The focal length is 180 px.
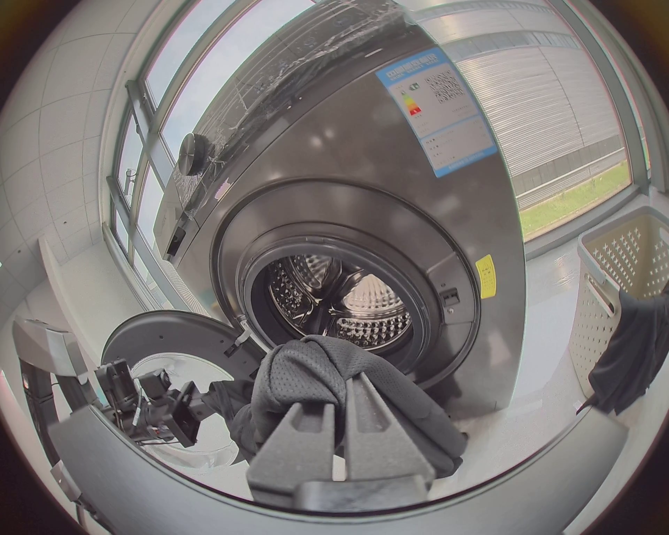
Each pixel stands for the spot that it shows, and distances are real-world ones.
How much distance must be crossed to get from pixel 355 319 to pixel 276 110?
0.59 metres

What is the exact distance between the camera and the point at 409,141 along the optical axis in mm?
129

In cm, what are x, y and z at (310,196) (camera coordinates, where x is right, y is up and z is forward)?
(-2.7, 7.5, 18.5)

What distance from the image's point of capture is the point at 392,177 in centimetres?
14.9

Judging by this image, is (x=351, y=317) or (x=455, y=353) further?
(x=351, y=317)

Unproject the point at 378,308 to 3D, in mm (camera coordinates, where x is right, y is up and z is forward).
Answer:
(147, -137, 592)

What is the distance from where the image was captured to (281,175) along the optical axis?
17.4 centimetres

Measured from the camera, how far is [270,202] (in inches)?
7.88

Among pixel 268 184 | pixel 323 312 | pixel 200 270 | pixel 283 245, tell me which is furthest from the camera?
pixel 323 312

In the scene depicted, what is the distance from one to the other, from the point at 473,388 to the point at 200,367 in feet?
1.80

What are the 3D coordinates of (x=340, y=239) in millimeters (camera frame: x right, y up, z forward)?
(6, 32, 202)

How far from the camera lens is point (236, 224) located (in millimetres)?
232

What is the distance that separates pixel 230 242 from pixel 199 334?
20.6cm

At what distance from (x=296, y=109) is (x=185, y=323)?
39.2 centimetres

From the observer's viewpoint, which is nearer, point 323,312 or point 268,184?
point 268,184

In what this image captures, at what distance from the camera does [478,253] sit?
0.15 metres

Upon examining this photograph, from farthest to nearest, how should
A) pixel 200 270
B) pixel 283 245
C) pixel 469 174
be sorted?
pixel 200 270 → pixel 283 245 → pixel 469 174

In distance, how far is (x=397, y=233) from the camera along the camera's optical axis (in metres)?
0.18

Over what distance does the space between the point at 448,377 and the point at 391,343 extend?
0.433 ft

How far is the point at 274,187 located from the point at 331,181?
0.07m

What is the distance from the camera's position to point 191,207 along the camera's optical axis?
224mm

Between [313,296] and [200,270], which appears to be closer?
[200,270]

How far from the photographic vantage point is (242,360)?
332 millimetres
